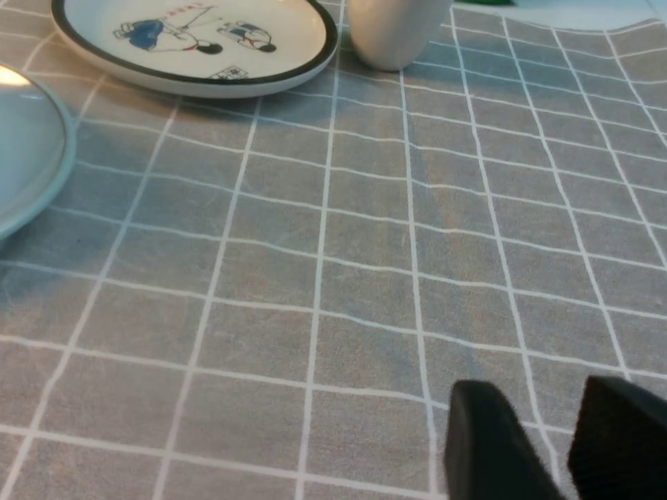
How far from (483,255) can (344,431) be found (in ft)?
0.45

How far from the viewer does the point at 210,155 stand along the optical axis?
35.3 cm

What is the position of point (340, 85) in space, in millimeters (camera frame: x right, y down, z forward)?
(5, -114, 438)

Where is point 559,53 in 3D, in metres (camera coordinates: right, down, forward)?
(0.190, -0.165, 0.543)

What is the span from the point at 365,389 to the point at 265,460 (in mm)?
52

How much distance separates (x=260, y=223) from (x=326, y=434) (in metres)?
0.12

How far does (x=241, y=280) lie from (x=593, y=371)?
0.17 meters

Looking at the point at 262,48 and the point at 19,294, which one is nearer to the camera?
the point at 19,294

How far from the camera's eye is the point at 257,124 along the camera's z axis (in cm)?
38.5

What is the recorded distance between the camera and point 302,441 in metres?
0.24

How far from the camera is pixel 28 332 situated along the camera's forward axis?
0.25 meters

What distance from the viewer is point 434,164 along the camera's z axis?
1.274 ft

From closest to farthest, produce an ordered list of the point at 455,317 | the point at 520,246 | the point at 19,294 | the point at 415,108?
1. the point at 19,294
2. the point at 455,317
3. the point at 520,246
4. the point at 415,108

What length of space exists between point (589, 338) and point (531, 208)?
0.10 metres

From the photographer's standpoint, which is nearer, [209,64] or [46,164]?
[46,164]

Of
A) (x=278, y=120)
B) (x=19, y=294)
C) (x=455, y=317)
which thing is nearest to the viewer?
(x=19, y=294)

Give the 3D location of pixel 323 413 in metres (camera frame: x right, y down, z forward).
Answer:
(-0.004, 0.064, 0.246)

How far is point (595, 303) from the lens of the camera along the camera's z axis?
1.062ft

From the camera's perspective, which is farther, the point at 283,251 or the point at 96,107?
the point at 96,107

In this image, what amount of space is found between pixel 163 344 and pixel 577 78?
0.41 meters

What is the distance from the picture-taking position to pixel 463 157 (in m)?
0.40

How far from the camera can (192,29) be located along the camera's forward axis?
0.45m

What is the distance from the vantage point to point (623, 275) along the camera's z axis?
0.34 m
